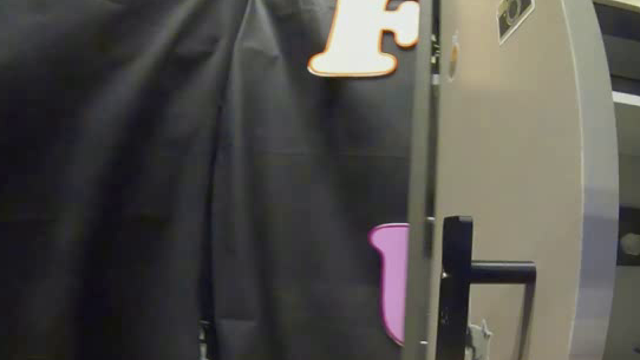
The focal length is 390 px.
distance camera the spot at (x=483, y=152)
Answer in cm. 20.6
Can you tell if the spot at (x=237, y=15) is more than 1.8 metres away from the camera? No.
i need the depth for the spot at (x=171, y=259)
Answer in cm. 63.0
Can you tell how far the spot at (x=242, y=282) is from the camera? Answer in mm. 706
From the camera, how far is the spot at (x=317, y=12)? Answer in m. 0.795
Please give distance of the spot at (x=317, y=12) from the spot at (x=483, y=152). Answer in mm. 732
